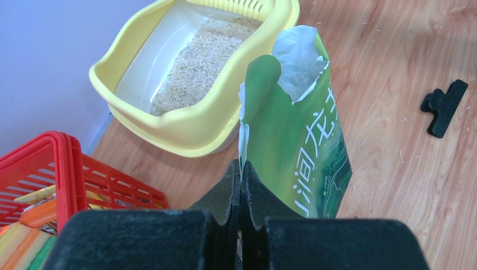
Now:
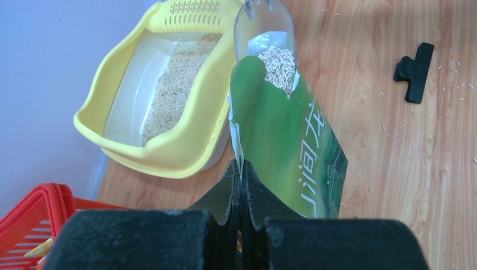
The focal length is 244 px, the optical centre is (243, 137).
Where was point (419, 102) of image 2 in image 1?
[441, 137]
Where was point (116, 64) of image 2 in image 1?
[143, 25]
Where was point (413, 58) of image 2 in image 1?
[444, 92]
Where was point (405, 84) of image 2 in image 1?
[431, 116]
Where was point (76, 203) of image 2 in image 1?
[83, 160]
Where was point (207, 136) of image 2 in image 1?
[226, 121]
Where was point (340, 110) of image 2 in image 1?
[360, 126]
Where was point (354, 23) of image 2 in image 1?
[392, 44]
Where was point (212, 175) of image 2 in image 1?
[217, 160]
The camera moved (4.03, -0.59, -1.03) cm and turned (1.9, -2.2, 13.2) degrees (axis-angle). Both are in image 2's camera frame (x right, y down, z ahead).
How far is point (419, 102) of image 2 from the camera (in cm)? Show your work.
Match in image 1: (441, 137)
Lens distortion: small
With the camera's turn undone = (441, 137) rotated by (-1.9, 2.2, -13.2) degrees = (452, 97)
Parallax in x = 452 - 419 = 33 px
Pixels from centre = 452 - 243 = 209 px
Depth = (focal length · move right - pixels from centre · move ahead) / parallax = (244 · 4.03 - 209 · (-1.03)) / 33 = (983.32 - (-215.27)) / 33 = 1198.59 / 33 = 36.3 cm
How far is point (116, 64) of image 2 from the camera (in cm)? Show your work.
Match in image 1: (143, 25)
Lens distortion: small
With the camera's turn undone = (143, 25) rotated by (-1.9, 2.2, -13.2) degrees = (134, 60)
Parallax in x = 134 - 116 = 18 px
Pixels from centre = 134 - 243 = -109 px
Depth = (focal length · move right - pixels from centre · move ahead) / parallax = (244 · 4.03 - (-109) · (-1.03)) / 18 = (983.32 - 112.27) / 18 = 871.05 / 18 = 48.4 cm
